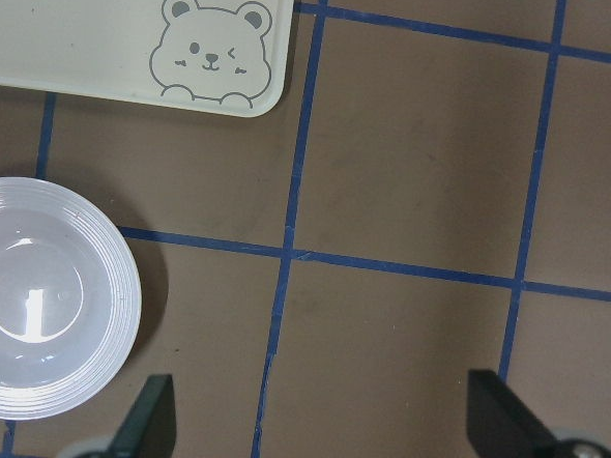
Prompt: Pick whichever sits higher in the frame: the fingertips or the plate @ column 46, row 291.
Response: The plate @ column 46, row 291.

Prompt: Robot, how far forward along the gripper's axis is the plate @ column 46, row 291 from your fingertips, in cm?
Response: 29.9 cm.

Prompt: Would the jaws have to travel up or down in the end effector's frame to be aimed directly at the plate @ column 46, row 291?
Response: Down.

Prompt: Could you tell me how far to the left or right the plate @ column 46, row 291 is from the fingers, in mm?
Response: Left by 240 mm.

